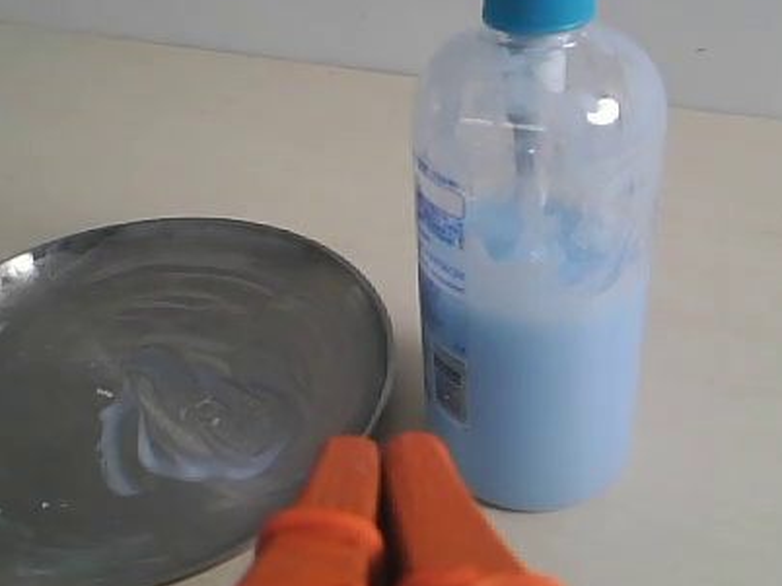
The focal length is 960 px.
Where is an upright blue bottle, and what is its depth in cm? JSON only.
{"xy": [535, 259], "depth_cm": 32.2}
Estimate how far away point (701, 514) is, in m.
0.386
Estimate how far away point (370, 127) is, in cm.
68.9
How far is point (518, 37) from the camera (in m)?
0.305
